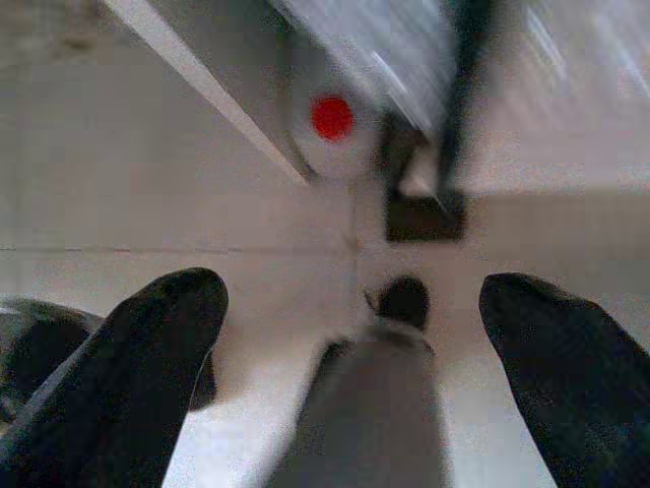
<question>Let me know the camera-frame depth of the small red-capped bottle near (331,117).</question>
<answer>42.4 centimetres.</answer>
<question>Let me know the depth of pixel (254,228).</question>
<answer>64.0 centimetres.</answer>
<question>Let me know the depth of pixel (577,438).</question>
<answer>6.9 centimetres.</answer>
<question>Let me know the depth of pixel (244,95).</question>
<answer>29.4 centimetres.</answer>
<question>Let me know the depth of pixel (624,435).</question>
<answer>6.1 centimetres.</answer>
